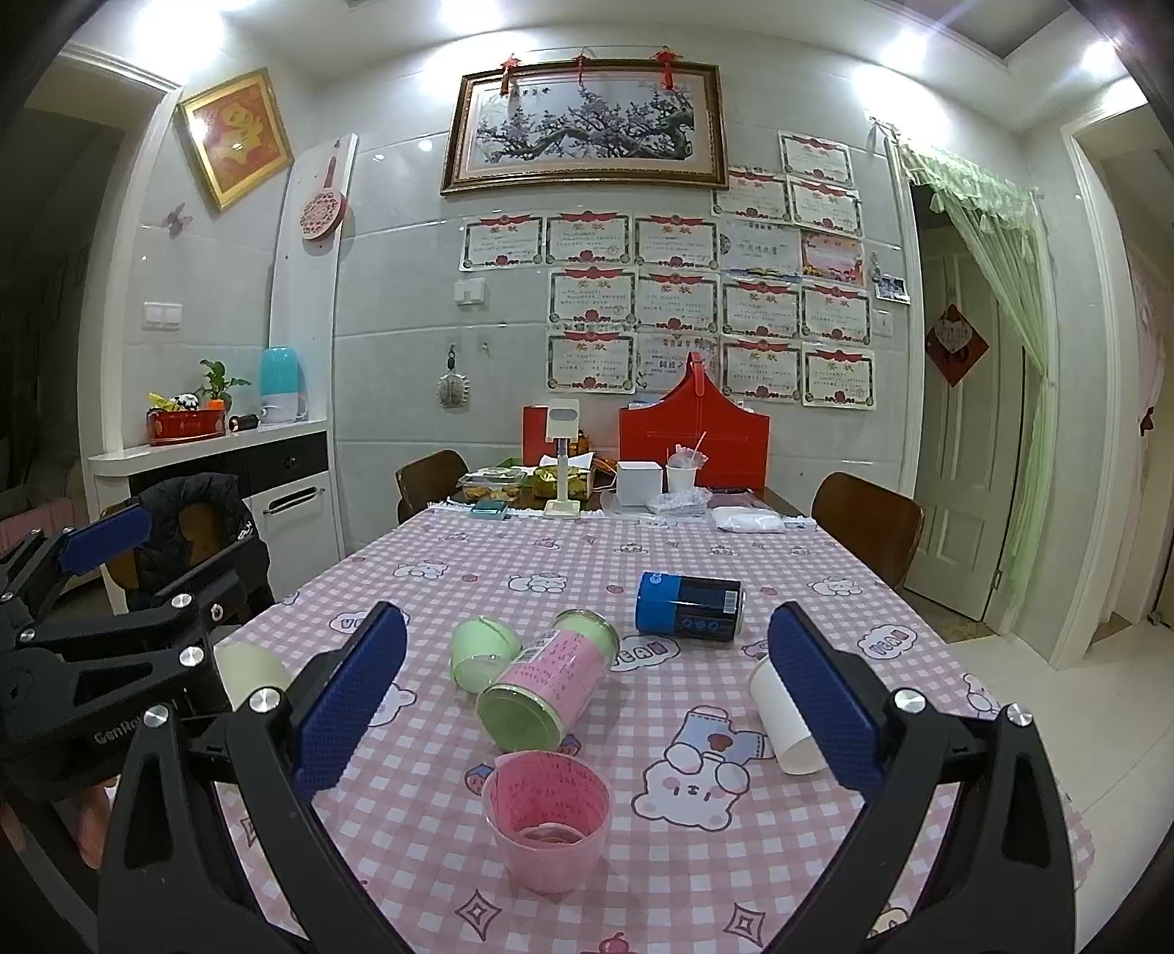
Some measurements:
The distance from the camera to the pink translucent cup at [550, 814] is 0.224 metres.
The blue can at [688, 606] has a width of 0.066 metres.
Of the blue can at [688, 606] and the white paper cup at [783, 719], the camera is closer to the white paper cup.
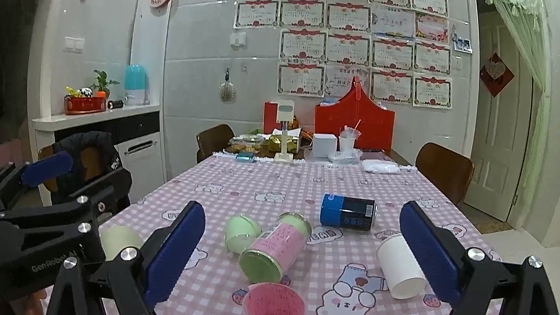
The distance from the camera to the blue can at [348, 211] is 0.466 metres.
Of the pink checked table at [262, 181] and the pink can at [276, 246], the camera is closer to the pink can.
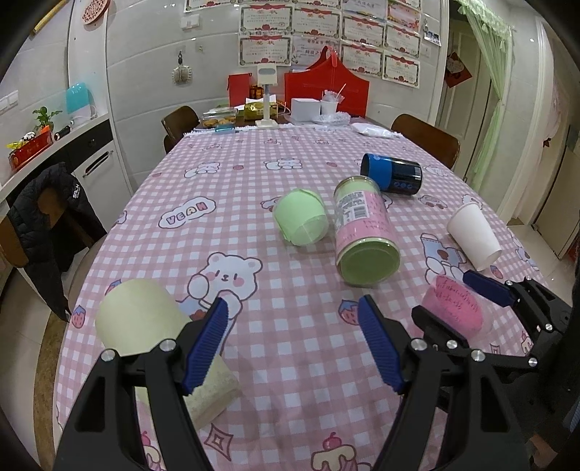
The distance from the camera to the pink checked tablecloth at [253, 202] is 0.344 metres.
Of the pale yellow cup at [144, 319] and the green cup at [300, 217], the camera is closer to the pale yellow cup.
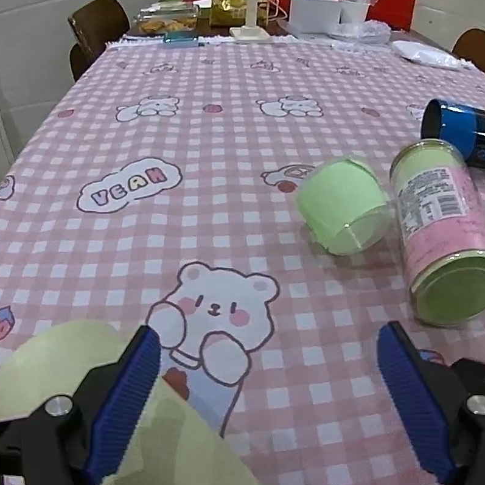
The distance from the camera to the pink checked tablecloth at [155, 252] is 0.258 metres.
